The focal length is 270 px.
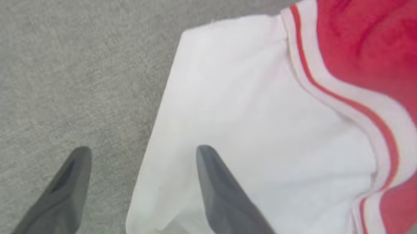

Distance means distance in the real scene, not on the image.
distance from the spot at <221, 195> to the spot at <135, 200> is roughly 7cm
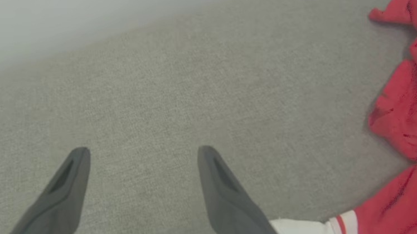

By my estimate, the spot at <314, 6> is 38cm from the camera.
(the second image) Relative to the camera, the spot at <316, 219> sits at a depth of 22cm.
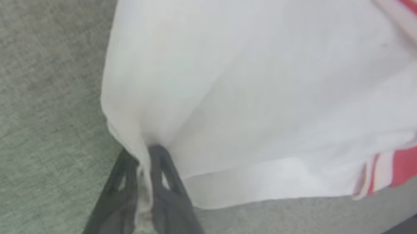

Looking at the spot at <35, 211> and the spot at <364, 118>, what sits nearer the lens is the spot at <35, 211>.
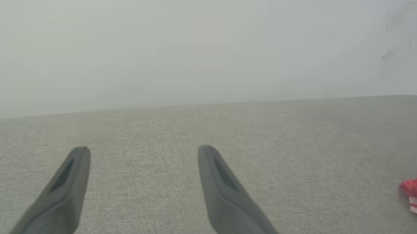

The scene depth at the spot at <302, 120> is 41cm.
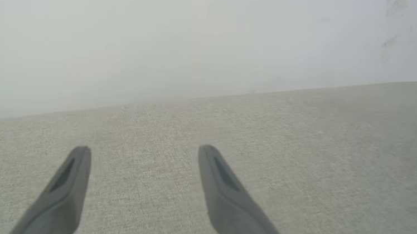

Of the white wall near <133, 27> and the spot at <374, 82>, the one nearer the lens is the white wall near <133, 27>.
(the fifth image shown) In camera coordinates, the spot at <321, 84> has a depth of 73cm.
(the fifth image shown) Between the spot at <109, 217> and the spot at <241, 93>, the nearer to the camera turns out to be the spot at <109, 217>.
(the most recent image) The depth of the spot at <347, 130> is 34cm.
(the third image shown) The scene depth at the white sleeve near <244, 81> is 10cm.
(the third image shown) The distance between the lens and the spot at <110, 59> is 9cm.
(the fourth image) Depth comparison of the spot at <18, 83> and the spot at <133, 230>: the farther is the spot at <18, 83>.
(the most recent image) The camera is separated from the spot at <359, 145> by 32cm.
